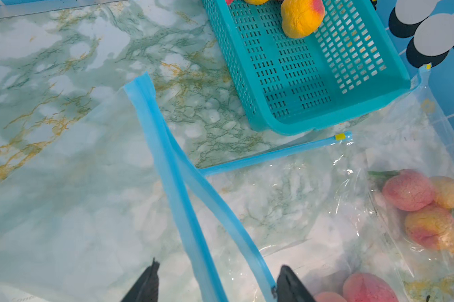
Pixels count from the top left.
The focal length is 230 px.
Input: For the basket @ column 336, row 115, the stationary target, which direction must the bag @ column 76, row 205 be moved horizontally in the image?
Output: Right
Input: To head to the bag @ column 76, row 205, should the basket @ column 336, row 115 move down or up in the image?
Output: Down
Input: Picture the gripper moving 9.5 inches forward the way it points: would its fingertips end up short of the bag @ column 76, row 205? Yes or no?
Output: No
